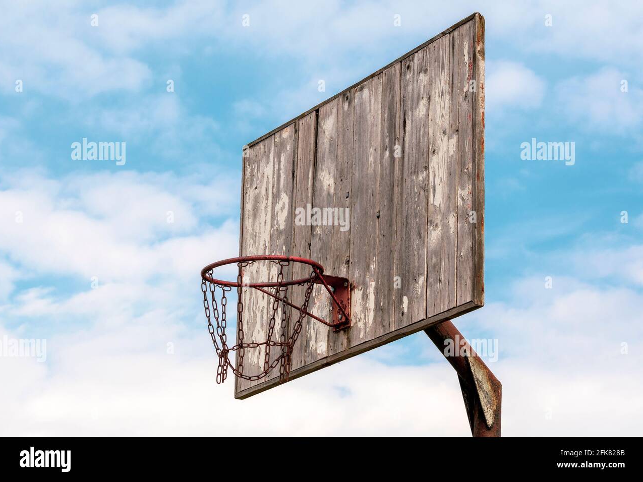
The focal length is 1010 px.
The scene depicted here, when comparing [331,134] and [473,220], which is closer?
[473,220]

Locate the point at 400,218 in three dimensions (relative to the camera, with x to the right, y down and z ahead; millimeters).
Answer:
(517, -150, 6589)

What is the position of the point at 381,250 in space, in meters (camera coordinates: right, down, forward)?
(0.39, 0.06, 6.68)

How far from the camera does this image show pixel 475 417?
24.2 ft

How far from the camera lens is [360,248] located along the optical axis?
6.86 m

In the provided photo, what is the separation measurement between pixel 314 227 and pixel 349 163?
0.53 m

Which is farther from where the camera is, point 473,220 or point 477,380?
point 477,380

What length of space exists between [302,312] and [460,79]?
74.4 inches

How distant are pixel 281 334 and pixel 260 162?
1531 mm

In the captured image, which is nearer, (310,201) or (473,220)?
(473,220)

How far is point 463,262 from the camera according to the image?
5980 mm

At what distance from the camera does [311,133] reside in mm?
7594

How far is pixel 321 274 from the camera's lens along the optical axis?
6.94 metres

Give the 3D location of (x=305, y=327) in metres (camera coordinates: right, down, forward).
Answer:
(-0.12, 0.62, 7.20)

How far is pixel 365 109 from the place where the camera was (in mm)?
7152

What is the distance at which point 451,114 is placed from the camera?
6.37 m

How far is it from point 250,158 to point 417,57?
6.53ft

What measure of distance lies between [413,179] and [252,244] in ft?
6.21

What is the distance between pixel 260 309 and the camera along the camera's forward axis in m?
7.66

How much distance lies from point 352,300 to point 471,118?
4.91ft

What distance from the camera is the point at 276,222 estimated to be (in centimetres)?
774
